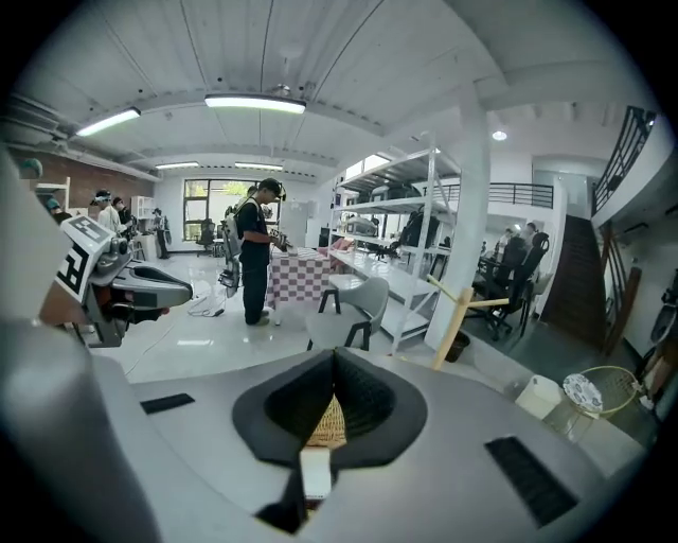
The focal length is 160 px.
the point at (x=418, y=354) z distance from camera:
1.4 meters
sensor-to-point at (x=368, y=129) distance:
2.0 meters
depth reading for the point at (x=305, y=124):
2.2 meters
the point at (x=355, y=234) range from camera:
2.2 meters
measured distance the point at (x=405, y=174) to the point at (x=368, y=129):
1.1 meters
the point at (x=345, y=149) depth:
3.0 meters
